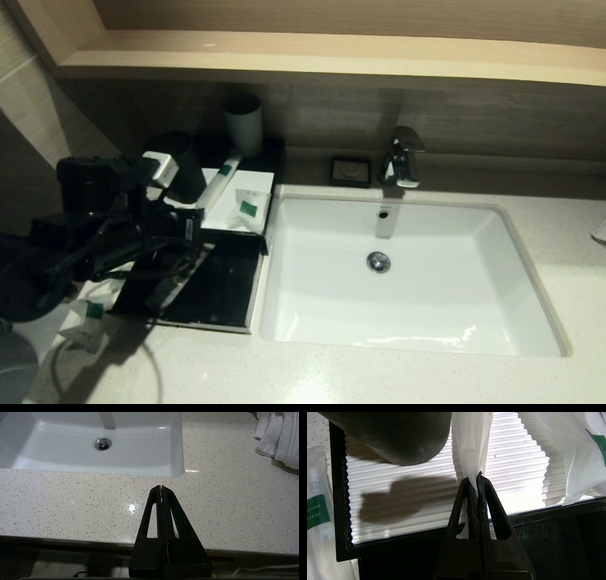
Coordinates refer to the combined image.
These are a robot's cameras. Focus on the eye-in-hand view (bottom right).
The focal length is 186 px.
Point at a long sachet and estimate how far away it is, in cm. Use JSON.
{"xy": [472, 429], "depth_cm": 12.7}
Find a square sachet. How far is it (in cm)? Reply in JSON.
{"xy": [585, 449], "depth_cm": 11.2}
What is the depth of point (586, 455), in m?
0.111
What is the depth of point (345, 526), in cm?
12.3
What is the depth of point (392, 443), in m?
0.090
